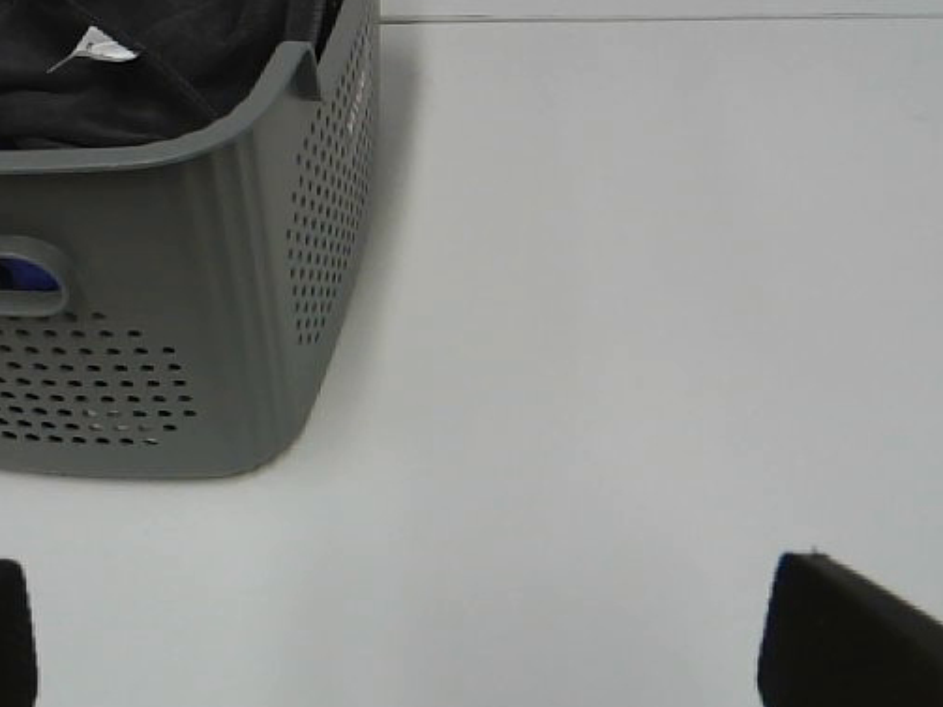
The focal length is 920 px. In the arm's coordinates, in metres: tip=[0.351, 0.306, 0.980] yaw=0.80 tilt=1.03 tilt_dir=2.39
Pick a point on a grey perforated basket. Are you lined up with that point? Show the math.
Grey perforated basket: at (179, 291)
Going straight down, the gripper lands: below the image
Error right in the image ≈ -0.078 m
Error up in the image ≈ 0.175 m
Image right, in the arm's axes = (cos(yaw), sin(yaw)) = (cos(0.80), sin(0.80)) = (0.697, 0.717)
Image up, in the arm's axes = (-sin(yaw), cos(yaw)) = (-0.717, 0.697)
Move = error right × image right + error up × image up = -0.078 × (0.697, 0.717) + 0.175 × (-0.717, 0.697) = (-0.180, 0.066) m
Target = tip + move = (0.351, 0.306) + (-0.180, 0.066) = (0.171, 0.372) m
Length of the move = √((-0.180)² + 0.066²) = 0.192 m
Lined up (within 0.02 m)? 0.192 ≥ 0.02, so no
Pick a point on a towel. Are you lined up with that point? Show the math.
Towel: at (85, 64)
Going straight down, the gripper lands: below the image
Error right in the image ≈ -0.144 m
Error up in the image ≈ 0.324 m
Image right, in the arm's axes = (cos(yaw), sin(yaw)) = (cos(0.80), sin(0.80)) = (0.697, 0.717)
Image up, in the arm's axes = (-sin(yaw), cos(yaw)) = (-0.717, 0.697)
Move = error right × image right + error up × image up = -0.144 × (0.697, 0.717) + 0.324 × (-0.717, 0.697) = (-0.333, 0.123) m
Target = tip + move = (0.351, 0.306) + (-0.333, 0.123) = (0.018, 0.429) m
Length of the move = √((-0.333)² + 0.123²) = 0.355 m
Lined up (within 0.02 m)? 0.355 ≥ 0.02, so no
